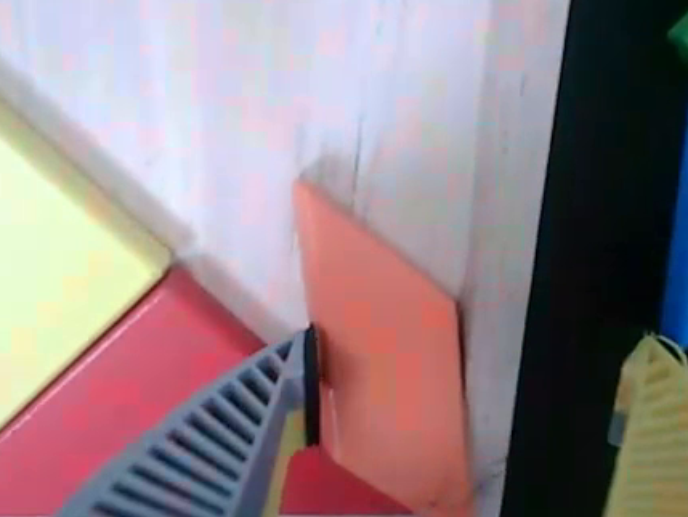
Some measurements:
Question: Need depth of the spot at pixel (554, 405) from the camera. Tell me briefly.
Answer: 145mm from the camera.

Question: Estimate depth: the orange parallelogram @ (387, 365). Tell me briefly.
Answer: 134mm or so.

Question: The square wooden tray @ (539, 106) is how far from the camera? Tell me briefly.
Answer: Roughly 119mm.

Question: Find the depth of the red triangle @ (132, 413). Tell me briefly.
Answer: It's 130mm away.

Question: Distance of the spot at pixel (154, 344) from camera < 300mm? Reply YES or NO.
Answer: YES

